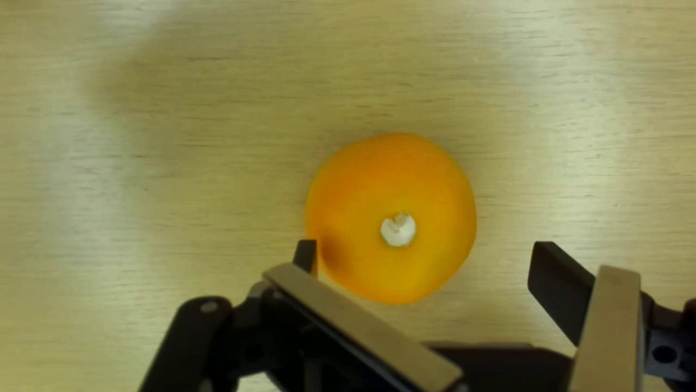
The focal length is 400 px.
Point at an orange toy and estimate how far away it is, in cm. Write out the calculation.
Position in the image: (392, 208)
Endpoints: (364, 140), (420, 298)
Size in the image = sqrt((420 - 364)^2 + (298 - 140)^2) = 168 px
True size: about 7.2 cm
Depth = focal length * true size / size in the image = 400 * 7.2 / 168 = 17.1 cm
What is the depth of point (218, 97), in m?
0.21
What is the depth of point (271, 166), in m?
0.22
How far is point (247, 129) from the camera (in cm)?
21.4
